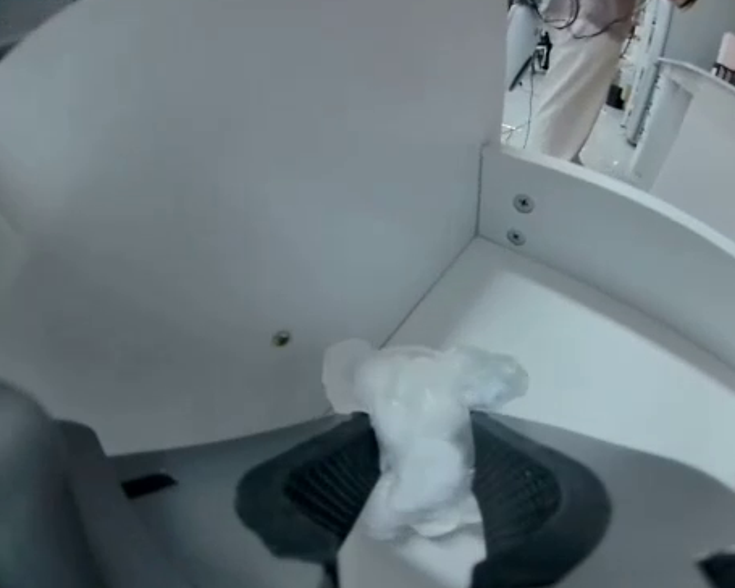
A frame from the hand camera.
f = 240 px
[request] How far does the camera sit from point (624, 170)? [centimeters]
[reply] ~86.4 cm
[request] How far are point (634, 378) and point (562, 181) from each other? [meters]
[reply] ~0.135 m
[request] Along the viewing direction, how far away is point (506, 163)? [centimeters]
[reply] ~12.7 cm
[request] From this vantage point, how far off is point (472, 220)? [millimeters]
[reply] ~166 mm
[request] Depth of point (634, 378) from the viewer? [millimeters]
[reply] ~91 mm
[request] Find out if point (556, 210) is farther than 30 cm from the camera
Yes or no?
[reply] no
